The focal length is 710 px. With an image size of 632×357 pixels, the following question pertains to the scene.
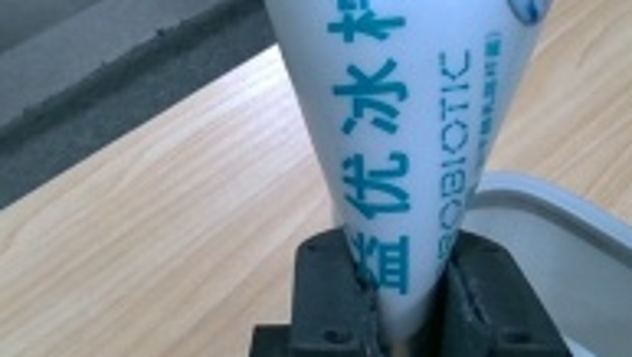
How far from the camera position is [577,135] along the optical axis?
13.58 inches

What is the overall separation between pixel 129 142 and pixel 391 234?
1.001ft

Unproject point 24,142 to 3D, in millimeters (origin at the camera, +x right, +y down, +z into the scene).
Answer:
(-530, -64, 1310)

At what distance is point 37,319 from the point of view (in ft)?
0.989

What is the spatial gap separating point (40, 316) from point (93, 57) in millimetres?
1239

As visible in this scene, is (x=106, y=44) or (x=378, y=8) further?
(x=106, y=44)

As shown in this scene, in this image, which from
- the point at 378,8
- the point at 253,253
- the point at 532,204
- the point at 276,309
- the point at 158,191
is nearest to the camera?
the point at 378,8

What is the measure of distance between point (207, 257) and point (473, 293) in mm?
240

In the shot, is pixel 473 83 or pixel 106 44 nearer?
pixel 473 83

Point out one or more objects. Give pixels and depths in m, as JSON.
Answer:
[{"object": "toothpaste tube", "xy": [401, 86], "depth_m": 0.073}]

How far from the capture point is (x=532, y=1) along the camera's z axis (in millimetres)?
71

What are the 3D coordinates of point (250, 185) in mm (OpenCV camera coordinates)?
(-31, 4, 343)

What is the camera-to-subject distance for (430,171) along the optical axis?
79 millimetres

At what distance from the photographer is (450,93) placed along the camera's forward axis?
7.4cm

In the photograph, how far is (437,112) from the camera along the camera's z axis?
0.075m

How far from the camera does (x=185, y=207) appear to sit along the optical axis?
1.106 ft

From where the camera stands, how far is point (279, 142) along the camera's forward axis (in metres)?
0.361

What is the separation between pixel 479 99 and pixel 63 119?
4.465 ft
